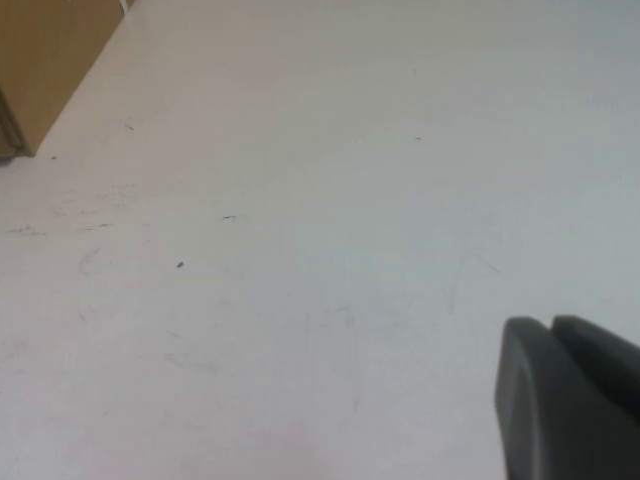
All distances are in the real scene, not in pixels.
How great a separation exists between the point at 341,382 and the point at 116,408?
0.09 meters

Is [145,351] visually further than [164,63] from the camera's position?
No

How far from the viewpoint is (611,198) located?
30.5cm

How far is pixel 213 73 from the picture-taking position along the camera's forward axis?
45.2 cm

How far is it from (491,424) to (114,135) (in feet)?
0.95

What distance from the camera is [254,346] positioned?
246mm

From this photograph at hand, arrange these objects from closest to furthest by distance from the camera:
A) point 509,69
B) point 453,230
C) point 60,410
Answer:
point 60,410, point 453,230, point 509,69

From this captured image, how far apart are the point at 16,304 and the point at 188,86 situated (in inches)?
8.59

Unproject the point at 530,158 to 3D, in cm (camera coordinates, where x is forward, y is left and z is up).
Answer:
(33.7, -11.5, 4.4)

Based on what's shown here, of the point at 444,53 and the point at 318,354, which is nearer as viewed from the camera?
the point at 318,354

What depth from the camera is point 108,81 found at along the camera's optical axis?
1.488 ft

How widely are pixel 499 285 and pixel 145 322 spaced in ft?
0.50

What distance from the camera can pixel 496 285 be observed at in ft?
0.86

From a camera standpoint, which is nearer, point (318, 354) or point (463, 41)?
point (318, 354)

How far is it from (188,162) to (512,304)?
20.1cm

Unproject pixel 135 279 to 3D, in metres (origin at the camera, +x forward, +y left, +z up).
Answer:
(0.282, 0.086, -0.019)

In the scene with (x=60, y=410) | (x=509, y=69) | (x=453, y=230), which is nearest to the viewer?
(x=60, y=410)

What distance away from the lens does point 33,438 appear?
22.1 centimetres

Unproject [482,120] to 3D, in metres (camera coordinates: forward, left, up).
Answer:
(0.372, -0.098, 0.072)

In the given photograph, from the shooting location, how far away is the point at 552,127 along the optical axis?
0.36m

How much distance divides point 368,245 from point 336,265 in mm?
21

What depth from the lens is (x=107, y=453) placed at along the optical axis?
0.700ft

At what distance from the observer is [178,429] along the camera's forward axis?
0.22 metres
